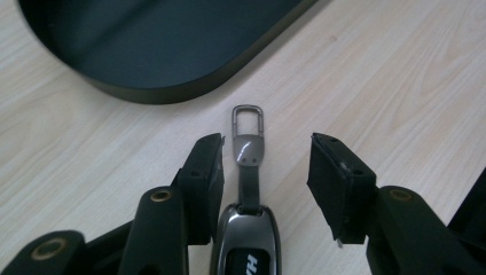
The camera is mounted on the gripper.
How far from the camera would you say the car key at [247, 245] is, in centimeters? about 14 centimeters
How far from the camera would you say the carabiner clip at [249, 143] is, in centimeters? about 16 centimeters
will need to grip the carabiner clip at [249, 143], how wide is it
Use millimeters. about 20 millimeters
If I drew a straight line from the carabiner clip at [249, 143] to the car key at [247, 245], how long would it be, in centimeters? about 6 centimeters
